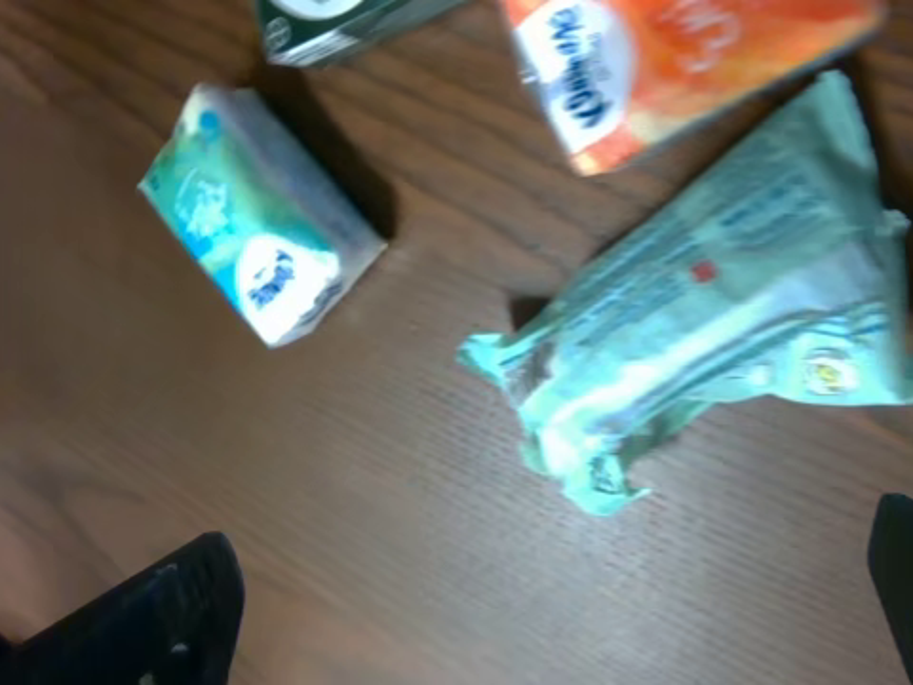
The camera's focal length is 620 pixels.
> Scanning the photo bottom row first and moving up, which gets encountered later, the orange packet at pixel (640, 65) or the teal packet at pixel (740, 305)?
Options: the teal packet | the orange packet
the orange packet
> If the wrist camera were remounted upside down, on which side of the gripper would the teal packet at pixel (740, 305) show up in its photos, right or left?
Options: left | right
left
